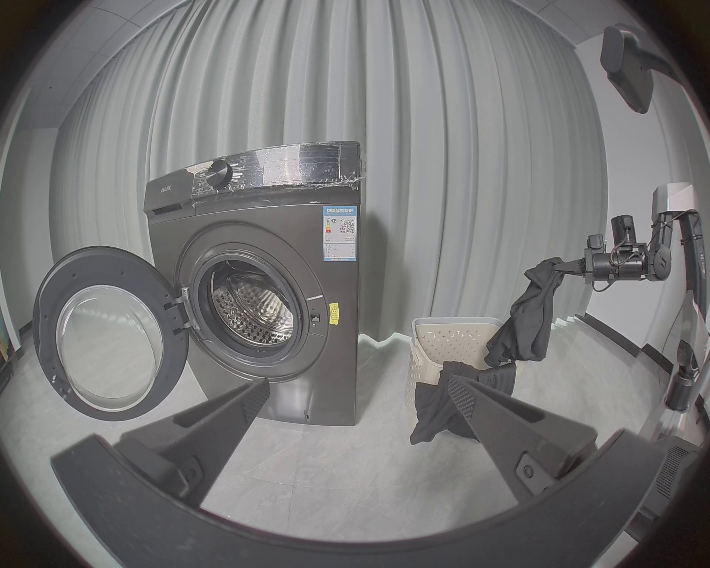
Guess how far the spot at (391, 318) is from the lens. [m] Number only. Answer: 1.087
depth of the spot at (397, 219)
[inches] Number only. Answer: 35.0
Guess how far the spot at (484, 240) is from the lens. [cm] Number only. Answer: 91.9
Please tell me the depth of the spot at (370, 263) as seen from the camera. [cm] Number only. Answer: 98.1
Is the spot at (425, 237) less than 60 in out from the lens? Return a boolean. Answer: True
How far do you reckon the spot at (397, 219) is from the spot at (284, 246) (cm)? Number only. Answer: 65.5
